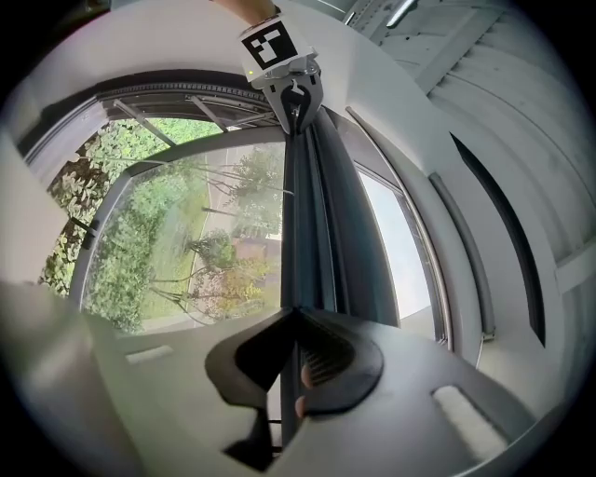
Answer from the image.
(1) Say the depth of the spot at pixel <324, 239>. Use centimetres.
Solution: 14 cm.
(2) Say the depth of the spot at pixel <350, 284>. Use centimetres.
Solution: 12 cm.
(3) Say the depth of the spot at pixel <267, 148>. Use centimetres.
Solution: 37 cm.
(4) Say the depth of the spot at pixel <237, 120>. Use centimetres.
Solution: 34 cm.
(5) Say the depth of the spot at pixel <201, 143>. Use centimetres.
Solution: 37 cm.
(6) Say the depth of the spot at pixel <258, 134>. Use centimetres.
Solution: 37 cm.
